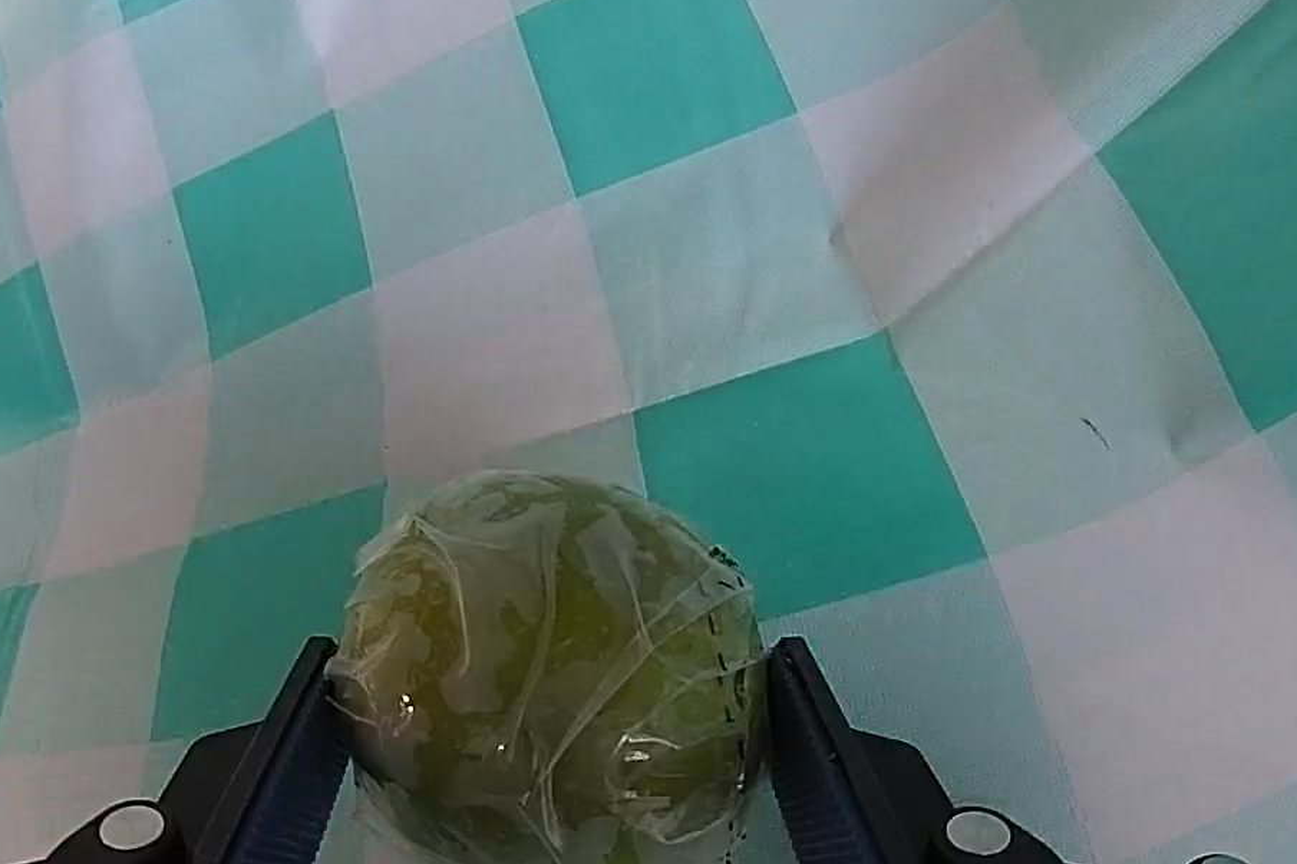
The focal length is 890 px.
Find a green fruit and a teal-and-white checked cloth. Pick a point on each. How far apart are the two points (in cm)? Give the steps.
Green fruit: at (547, 669), depth ≈ 9.5 cm
Teal-and-white checked cloth: at (1049, 106), depth ≈ 13.5 cm
Offset across the image ≈ 12.4 cm
Depth offset = 13.5 - 9.5 = 4.0 cm
Distance = √(offset across the image² + depth offset²) = √(12.4² + 4.0²) = 13.0 cm
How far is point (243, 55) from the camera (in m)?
0.233
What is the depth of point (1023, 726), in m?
0.117
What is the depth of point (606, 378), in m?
0.192
